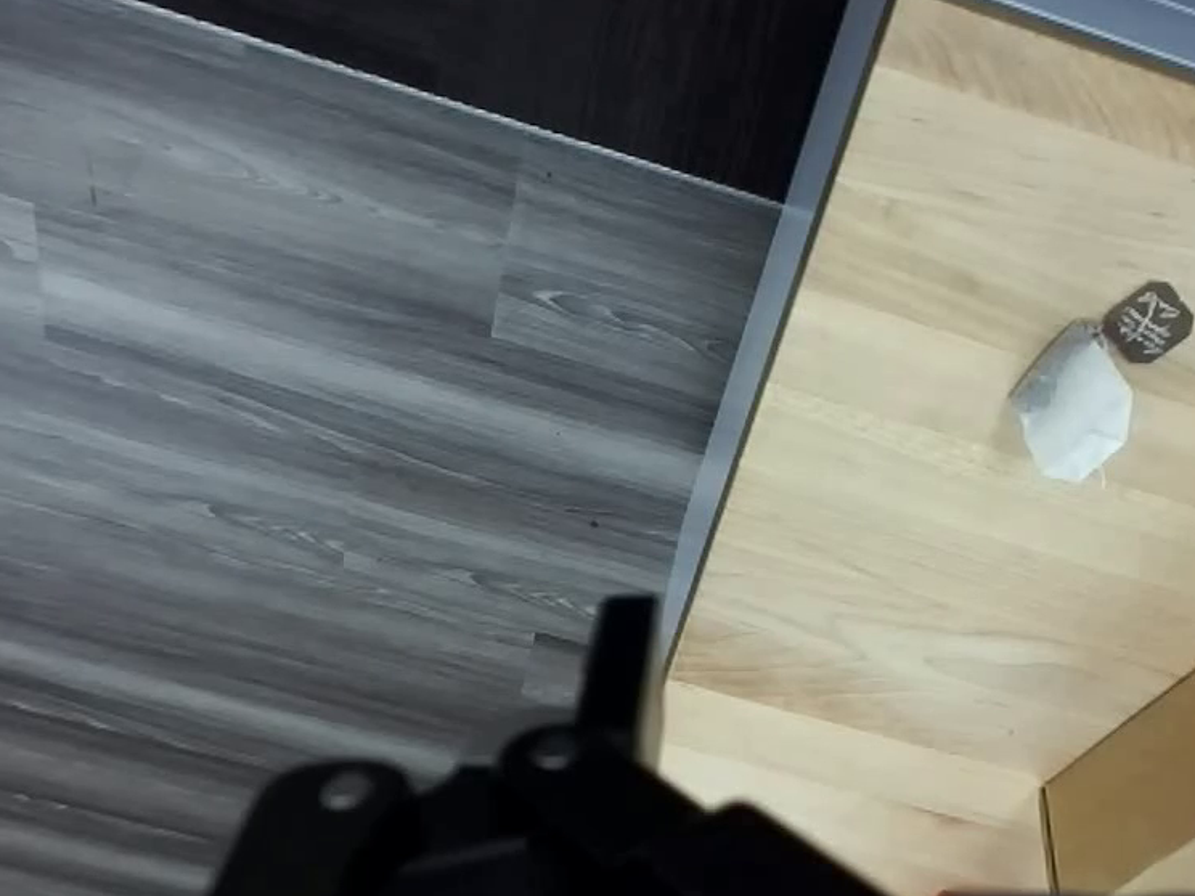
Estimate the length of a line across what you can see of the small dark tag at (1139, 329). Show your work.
True span ≈ 2.9 cm
Endpoints: (1115, 348), (1180, 298)
Apparent span = √((1180 − 1115)² + (348 − 298)²) = 82 px
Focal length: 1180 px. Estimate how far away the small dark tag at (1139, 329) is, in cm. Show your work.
Depth = focal length × true span / apparent span = 1180 × 2.9 / 82 = 41.7 cm
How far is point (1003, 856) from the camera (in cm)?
61.8
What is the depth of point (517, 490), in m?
1.56
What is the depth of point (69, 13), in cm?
124.1
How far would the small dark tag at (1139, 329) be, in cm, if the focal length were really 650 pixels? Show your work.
Depth = focal length × true span / apparent span = 650 × 2.9 / 82 = 23.0 cm
